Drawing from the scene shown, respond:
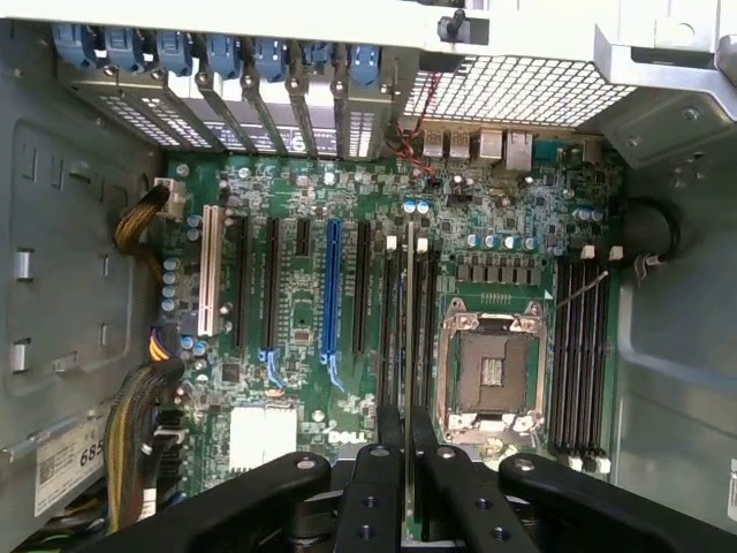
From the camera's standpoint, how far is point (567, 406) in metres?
0.32

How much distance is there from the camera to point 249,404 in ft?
1.03

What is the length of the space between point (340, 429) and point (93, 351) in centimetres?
16.2

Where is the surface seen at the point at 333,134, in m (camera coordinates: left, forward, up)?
(0.020, 0.261, 0.085)

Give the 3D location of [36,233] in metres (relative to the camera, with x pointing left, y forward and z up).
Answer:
(0.143, 0.193, 0.021)

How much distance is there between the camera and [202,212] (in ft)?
1.02

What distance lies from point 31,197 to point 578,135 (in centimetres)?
30.5

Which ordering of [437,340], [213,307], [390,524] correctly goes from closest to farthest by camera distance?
[390,524] < [213,307] < [437,340]

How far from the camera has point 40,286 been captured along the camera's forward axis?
198mm

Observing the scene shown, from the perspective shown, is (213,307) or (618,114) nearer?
(618,114)

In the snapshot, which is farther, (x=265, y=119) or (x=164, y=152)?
(x=164, y=152)

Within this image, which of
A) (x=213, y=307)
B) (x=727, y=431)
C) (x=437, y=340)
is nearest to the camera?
(x=727, y=431)

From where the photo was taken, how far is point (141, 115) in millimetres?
238

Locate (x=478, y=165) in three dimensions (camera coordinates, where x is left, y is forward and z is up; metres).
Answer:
(-0.076, 0.312, 0.080)

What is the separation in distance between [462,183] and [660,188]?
12.5 cm

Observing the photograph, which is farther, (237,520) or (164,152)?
(164,152)

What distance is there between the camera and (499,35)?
0.17 m

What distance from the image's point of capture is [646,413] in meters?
0.29

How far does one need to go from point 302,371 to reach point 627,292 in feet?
0.78

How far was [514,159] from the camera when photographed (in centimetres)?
29.0

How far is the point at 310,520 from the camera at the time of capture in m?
0.10

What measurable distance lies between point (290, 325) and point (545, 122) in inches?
8.27

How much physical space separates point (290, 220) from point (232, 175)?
0.166 ft
